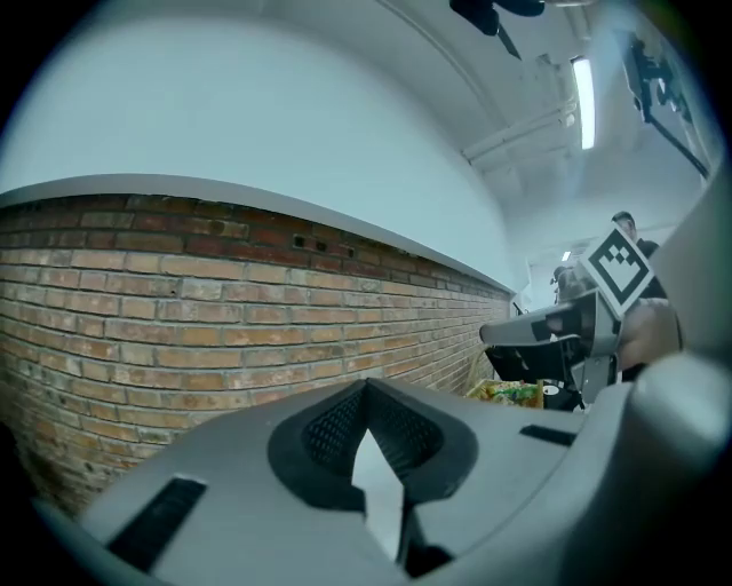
Which is more close to camera, the point at [444, 144] or the point at [402, 164]?
Answer:
the point at [402, 164]
Which is more close to camera, the point at [359, 253] or the point at [486, 300]?
Answer:
the point at [359, 253]
Which is more close to camera, the point at [500, 299] or the point at [217, 354]?
Answer:
the point at [217, 354]
